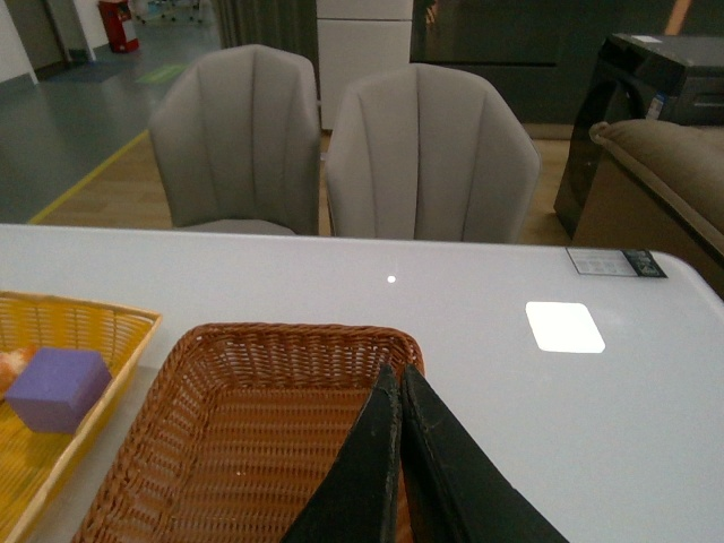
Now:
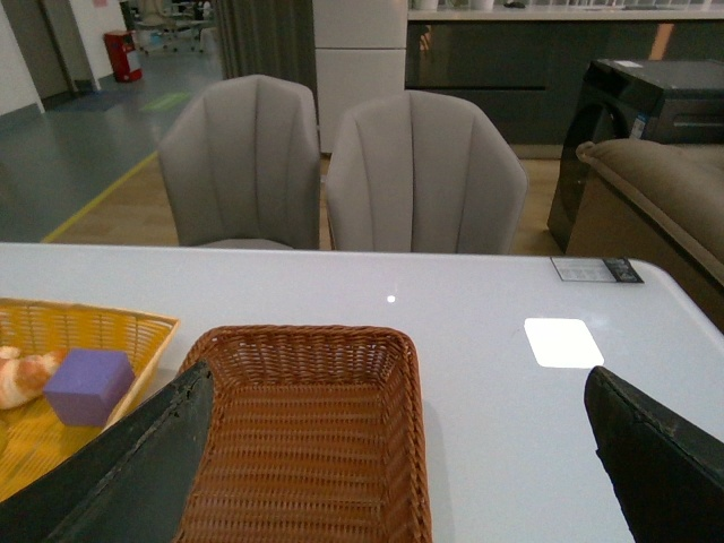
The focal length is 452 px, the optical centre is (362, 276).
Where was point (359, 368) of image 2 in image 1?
[358, 371]
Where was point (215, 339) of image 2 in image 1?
[200, 338]
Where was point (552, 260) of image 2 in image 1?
[568, 251]
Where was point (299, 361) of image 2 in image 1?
[292, 363]
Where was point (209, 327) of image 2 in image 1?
[194, 324]
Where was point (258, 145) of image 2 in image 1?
[254, 121]
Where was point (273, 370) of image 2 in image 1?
[263, 372]
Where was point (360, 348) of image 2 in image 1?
[360, 350]
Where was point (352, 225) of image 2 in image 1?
[353, 208]
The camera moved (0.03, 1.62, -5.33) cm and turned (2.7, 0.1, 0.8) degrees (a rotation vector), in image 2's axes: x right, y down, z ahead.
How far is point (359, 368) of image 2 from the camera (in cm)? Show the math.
Same point in image 1: (358, 371)
Lens distortion: small
Without the rotation = (358, 371) rotated by (-2.7, -0.1, -0.8) degrees = (359, 394)
Parallax in y = 394 − 368 = 26 px
Pixels from centre = 394 − 276 = 118 px
Depth = (focal length × move down − pixels from centre × move ahead) ÷ parallax = (452 × 1.62 − 118 × (-5.33)) ÷ 26 = (732.24 − (-628.94)) ÷ 26 = 1361.18 ÷ 26 = 52.4 cm
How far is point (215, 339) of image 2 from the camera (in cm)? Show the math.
Same point in image 1: (200, 338)
Lens distortion: small
Without the rotation = (200, 338) rotated by (-2.7, -0.1, -0.8) degrees = (199, 362)
Parallax in y = 362 − 339 = 23 px
Pixels from centre = 362 − 276 = 86 px
Depth = (focal length × move down − pixels from centre × move ahead) ÷ parallax = (452 × 1.62 − 86 × (-5.33)) ÷ 23 = (732.24 − (-458.38)) ÷ 23 = 1190.62 ÷ 23 = 51.8 cm
